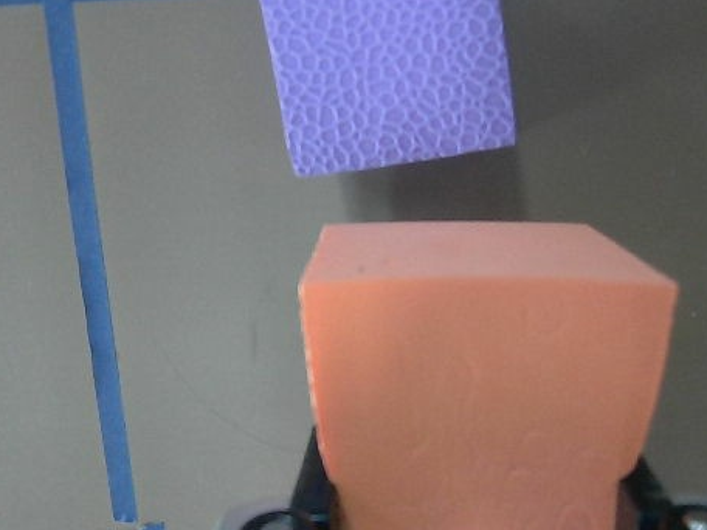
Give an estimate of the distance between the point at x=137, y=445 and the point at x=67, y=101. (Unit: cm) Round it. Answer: 13 cm or so.
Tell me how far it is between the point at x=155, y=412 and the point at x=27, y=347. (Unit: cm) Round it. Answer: approx 5 cm
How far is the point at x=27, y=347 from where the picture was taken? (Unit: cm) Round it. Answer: Around 29 cm.
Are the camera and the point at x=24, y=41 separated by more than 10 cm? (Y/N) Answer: Y
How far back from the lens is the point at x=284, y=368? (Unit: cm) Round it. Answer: Roughly 27 cm.
